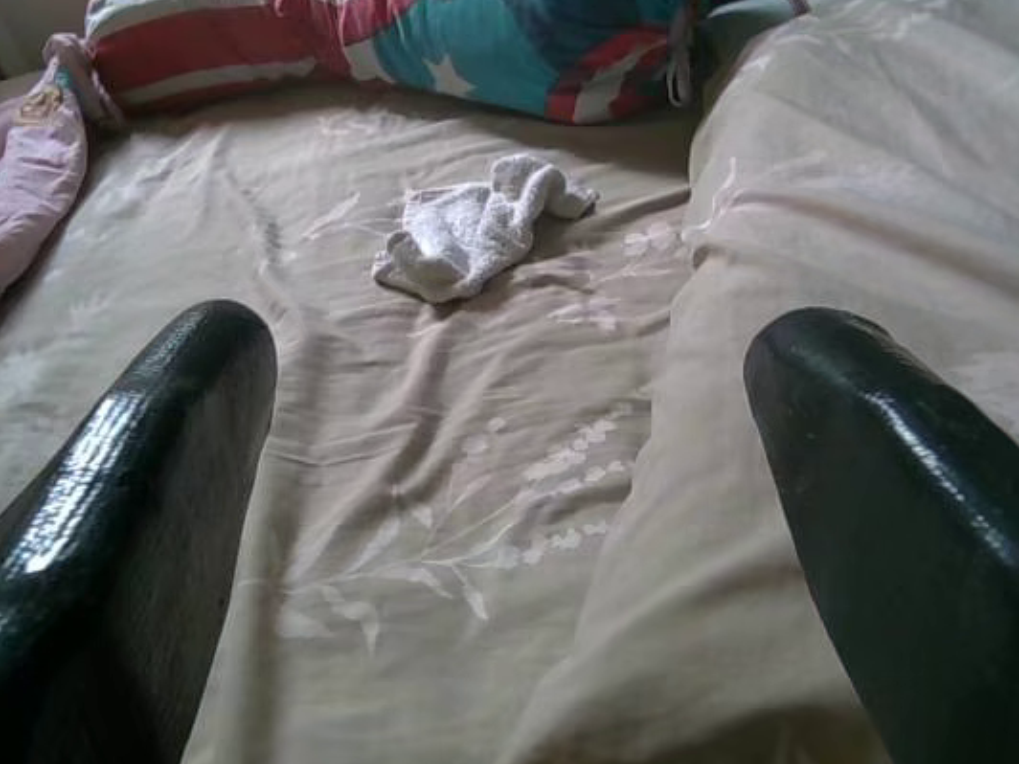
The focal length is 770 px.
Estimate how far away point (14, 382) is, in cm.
64.9
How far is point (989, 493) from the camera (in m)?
0.062
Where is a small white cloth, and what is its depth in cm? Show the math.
Location: (466, 232)
Opposite edges: (388, 284), (548, 165)
Apparent span = √((548 − 388)² + (284 − 165)²) = 199 px
Real span ≈ 16.8 cm
Distance from the camera = focal length × real span / apparent span = 770 × 16.8 / 199 = 65.0 cm
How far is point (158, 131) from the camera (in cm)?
100.1
